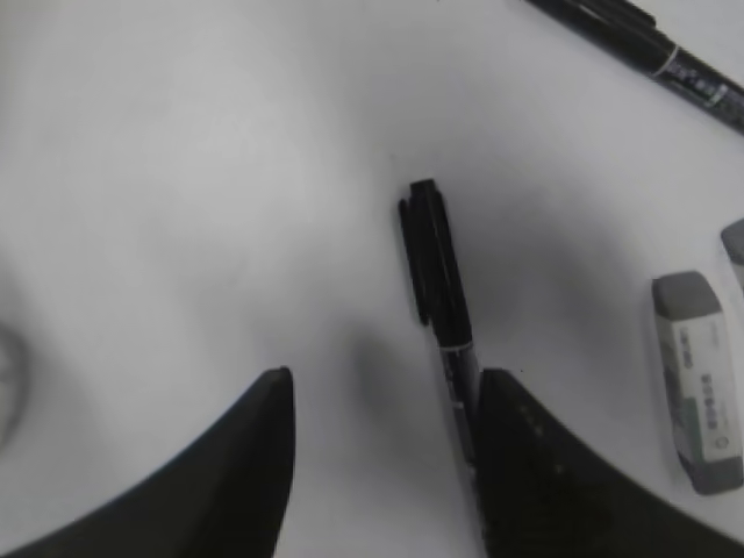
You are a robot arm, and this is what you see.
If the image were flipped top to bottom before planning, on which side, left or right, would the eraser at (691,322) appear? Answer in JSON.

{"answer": "right"}

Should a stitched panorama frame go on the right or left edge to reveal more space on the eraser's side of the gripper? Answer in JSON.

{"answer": "right"}

